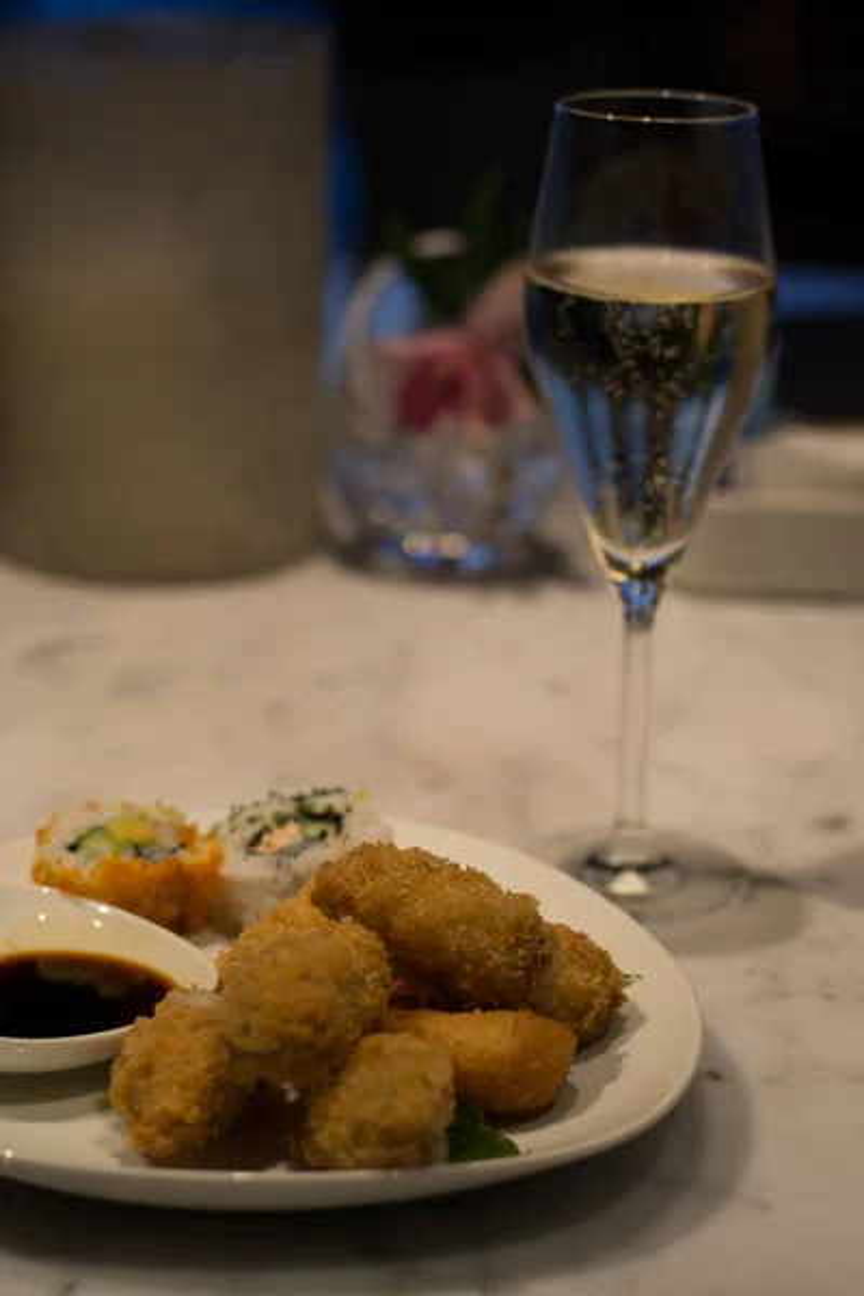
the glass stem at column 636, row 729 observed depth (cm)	76.3
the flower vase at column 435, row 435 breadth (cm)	7.9
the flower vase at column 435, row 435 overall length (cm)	11.8
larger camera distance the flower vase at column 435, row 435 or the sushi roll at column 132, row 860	flower vase
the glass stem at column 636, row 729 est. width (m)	0.007
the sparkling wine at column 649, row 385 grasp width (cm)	5.6
